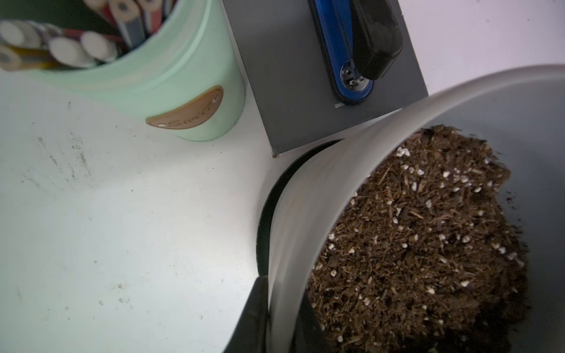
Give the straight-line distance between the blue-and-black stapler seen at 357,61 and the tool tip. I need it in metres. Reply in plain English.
Straight-line range from the fingertips to the blue-and-black stapler seen at 357,61: 0.16 metres.
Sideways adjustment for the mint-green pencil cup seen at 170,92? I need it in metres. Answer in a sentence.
The lateral move that lines the hand up with the mint-green pencil cup seen at 170,92 is 0.06 metres to the left.
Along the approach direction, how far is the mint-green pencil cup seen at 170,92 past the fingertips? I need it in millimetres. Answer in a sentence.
Looking down the gripper's axis, the fingertips are behind the mint-green pencil cup seen at 170,92 by 53 millimetres.
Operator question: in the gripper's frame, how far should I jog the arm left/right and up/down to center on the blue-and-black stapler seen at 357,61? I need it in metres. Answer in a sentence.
The gripper should go 0.06 metres to the right and 0.09 metres up.
